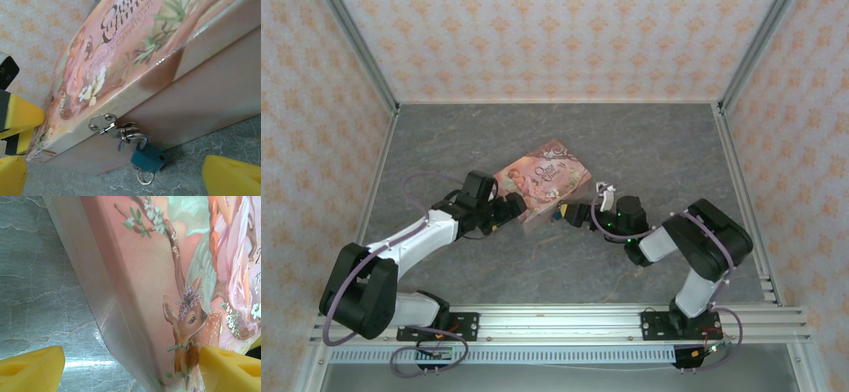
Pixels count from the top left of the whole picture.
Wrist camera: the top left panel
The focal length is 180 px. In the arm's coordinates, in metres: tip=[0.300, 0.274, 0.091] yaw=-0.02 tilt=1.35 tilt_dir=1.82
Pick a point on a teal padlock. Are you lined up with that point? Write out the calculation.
Teal padlock: pixel (148, 158)
Going straight down, the gripper lands at: (194, 192)
Offset right in the image ≈ -0.015 m
Offset up in the image ≈ 0.024 m
Image right, in the arm's axes = (cos(yaw), sin(yaw)) = (cos(-0.02), sin(-0.02)) = (1.000, -0.020)
Image up, in the arm's axes = (-sin(yaw), cos(yaw)) = (0.020, 1.000)
Move = offset right × image right + offset up × image up = -0.015 × (1.000, -0.020) + 0.024 × (0.020, 1.000) = (-0.015, 0.024) m
Target = tip + move = (0.300, 0.274) + (-0.015, 0.024) = (0.285, 0.298) m
Distance to move = √((-0.015)² + 0.024²) = 0.028 m
Lined up (within 0.02 m)? 0.028 ≥ 0.02, so no
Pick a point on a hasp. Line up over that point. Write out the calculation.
Hasp: pixel (102, 122)
Going straight down, the gripper lands at: (194, 192)
Offset right in the image ≈ -0.010 m
Offset up in the image ≈ 0.031 m
Image right, in the arm's axes = (cos(yaw), sin(yaw)) = (cos(-0.02), sin(-0.02)) = (1.000, -0.020)
Image up, in the arm's axes = (-sin(yaw), cos(yaw)) = (0.020, 1.000)
Move = offset right × image right + offset up × image up = -0.010 × (1.000, -0.020) + 0.031 × (0.020, 1.000) = (-0.009, 0.031) m
Target = tip + move = (0.300, 0.274) + (-0.009, 0.031) = (0.291, 0.305) m
Distance to move = √((-0.009)² + 0.031²) = 0.032 m
Lined up already (within 0.02 m)? 0.032 ≥ 0.02, so no
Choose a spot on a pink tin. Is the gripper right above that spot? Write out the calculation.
Pink tin: pixel (116, 45)
Going straight down, the gripper lands at: (194, 192)
Offset right in the image ≈ 0.017 m (measured in the arm's xy plane; from this camera angle, the point appears left of the landing spot)
Offset up in the image ≈ 0.078 m
Image right, in the arm's axes = (cos(yaw), sin(yaw)) = (cos(-0.02), sin(-0.02)) = (1.000, -0.020)
Image up, in the arm's axes = (-sin(yaw), cos(yaw)) = (0.020, 1.000)
Move = offset right × image right + offset up × image up = 0.017 × (1.000, -0.020) + 0.078 × (0.020, 1.000) = (0.019, 0.078) m
Target = tip + move = (0.300, 0.274) + (0.019, 0.078) = (0.319, 0.352) m
Distance to move = √(0.019² + 0.078²) = 0.080 m
Lined up (within 0.02 m)? 0.080 ≥ 0.02, so no
